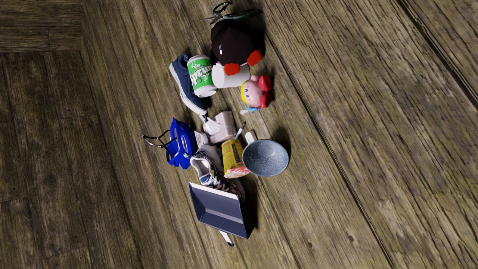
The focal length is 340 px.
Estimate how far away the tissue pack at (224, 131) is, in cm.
127.0
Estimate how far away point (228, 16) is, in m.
1.028
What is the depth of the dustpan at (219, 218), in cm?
123.0
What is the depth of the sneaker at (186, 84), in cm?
134.7
